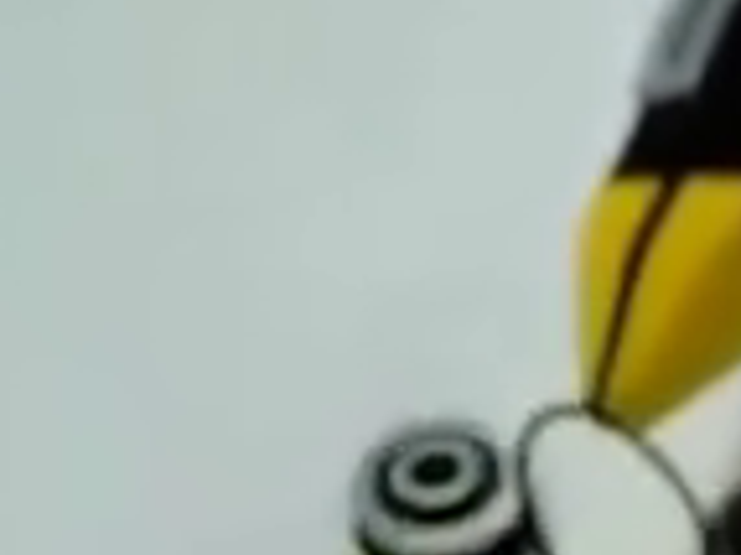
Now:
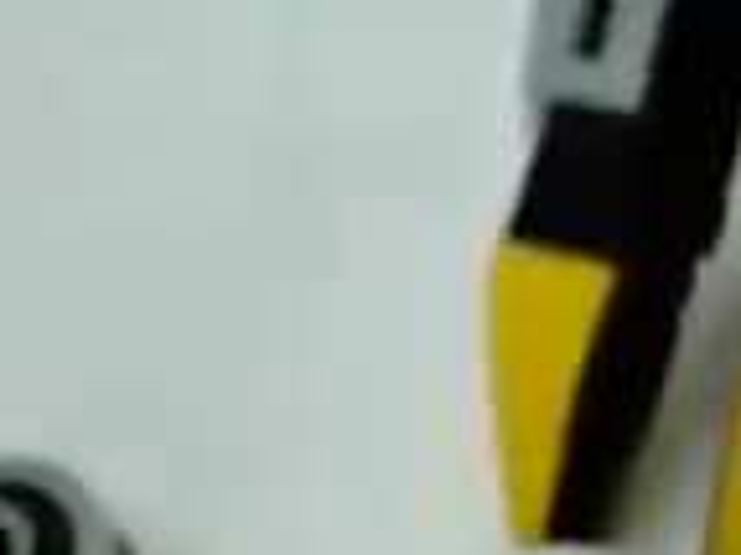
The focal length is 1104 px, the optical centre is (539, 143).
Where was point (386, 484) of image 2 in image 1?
[678, 440]
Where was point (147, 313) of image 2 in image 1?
[498, 332]
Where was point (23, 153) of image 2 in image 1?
[375, 216]
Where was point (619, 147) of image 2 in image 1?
moved
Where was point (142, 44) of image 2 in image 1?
[454, 138]
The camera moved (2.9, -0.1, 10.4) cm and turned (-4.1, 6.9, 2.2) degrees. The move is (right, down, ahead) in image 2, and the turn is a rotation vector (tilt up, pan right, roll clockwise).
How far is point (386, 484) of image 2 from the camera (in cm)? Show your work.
In image 1: (678, 440)
Lens distortion: too large to triangulate
Estimated depth ≈ 16.8 cm
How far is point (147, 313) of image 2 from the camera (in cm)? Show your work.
In image 1: (498, 332)
Lens distortion: too large to triangulate
Estimated depth ≈ 20.1 cm
